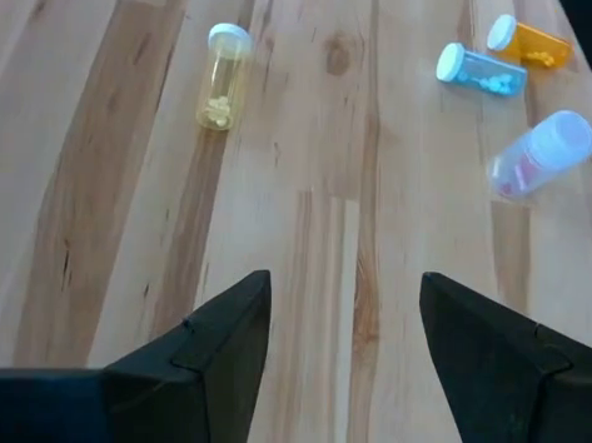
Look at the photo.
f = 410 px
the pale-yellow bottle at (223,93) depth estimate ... 259 mm
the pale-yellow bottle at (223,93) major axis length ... 66 mm
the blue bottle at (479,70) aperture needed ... 24 mm
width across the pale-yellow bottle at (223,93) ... 25 mm
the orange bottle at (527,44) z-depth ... 321 mm
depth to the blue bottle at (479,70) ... 297 mm
